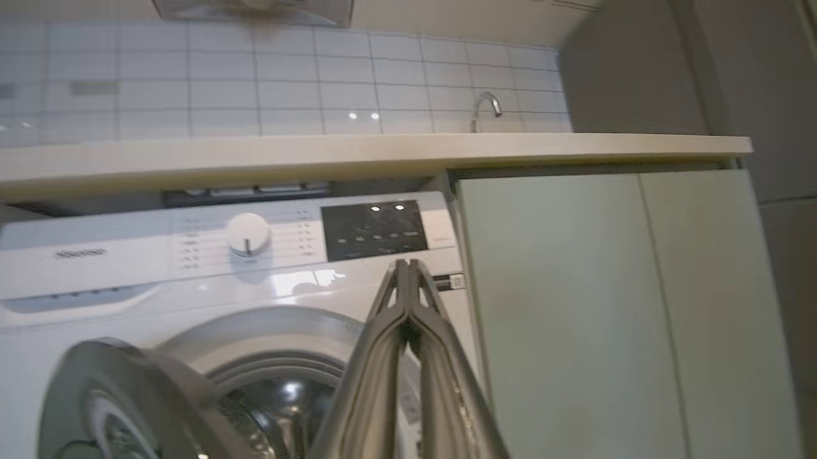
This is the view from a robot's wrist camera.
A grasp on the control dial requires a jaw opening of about 5.2 cm.
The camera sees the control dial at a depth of 39.5 cm.
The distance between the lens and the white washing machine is 38.8 cm.
